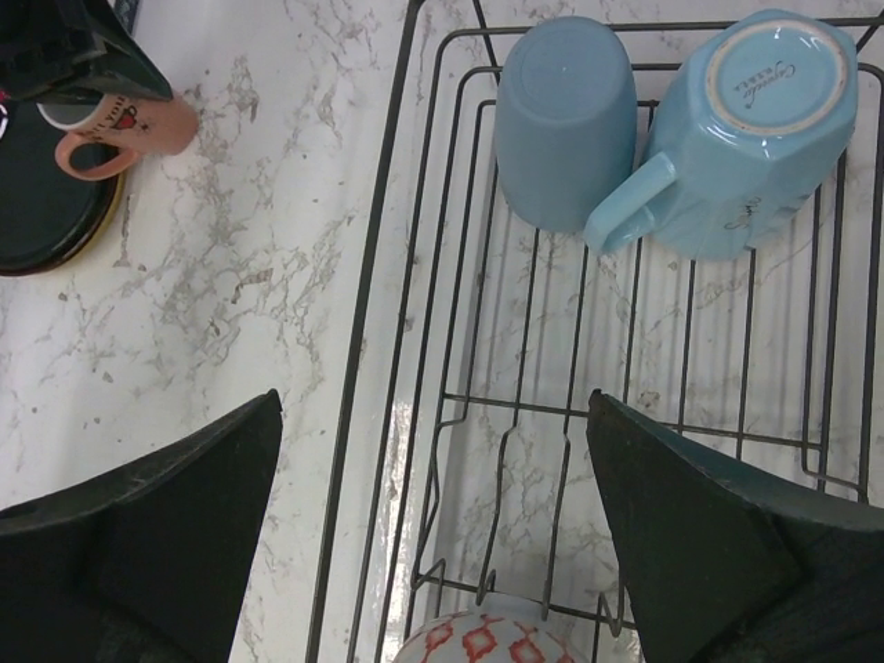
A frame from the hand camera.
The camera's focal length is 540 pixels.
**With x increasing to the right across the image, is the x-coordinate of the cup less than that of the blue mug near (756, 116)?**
Yes.

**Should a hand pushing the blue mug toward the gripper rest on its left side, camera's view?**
No.

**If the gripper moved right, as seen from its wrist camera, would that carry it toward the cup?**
Yes.

